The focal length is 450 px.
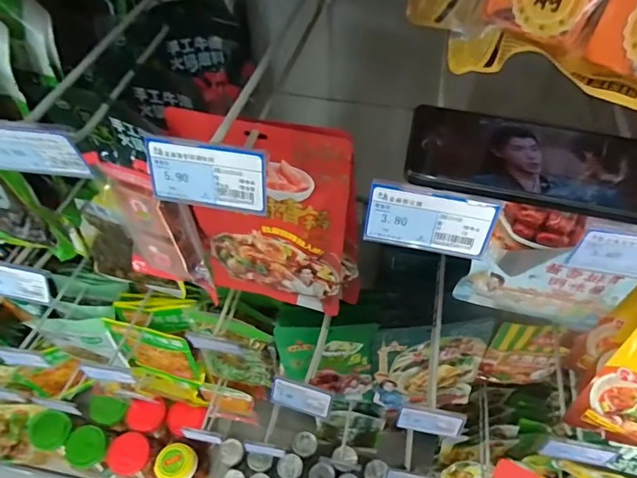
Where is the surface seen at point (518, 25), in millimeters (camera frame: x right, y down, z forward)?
(116, -121, 276)

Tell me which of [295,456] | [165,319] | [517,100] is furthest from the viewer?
[295,456]

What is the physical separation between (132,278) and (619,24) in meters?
0.719

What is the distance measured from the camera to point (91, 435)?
3.819 ft

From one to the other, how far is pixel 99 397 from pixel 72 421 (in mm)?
88

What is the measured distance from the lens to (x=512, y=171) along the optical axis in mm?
288

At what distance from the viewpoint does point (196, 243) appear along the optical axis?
1.733 feet

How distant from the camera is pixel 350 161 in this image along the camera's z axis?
377 millimetres

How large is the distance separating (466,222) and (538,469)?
37.27 inches

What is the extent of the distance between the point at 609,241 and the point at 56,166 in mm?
389

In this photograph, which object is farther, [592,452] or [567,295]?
[592,452]

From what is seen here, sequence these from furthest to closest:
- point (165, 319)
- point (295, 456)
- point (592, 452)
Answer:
point (295, 456) → point (165, 319) → point (592, 452)

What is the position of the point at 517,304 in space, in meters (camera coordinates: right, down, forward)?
(0.217, 0.073, 0.481)

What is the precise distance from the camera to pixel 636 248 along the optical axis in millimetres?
273

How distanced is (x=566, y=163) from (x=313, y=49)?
0.410 meters

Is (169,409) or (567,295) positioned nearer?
(567,295)

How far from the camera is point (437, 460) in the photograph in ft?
3.251

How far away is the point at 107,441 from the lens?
116.6cm

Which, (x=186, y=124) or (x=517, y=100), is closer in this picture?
(x=186, y=124)

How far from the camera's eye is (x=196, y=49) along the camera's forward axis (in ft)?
1.770

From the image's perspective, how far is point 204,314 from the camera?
0.769 meters

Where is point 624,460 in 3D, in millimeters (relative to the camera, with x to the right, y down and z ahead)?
(486, 351, 664)

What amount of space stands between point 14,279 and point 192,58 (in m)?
0.319
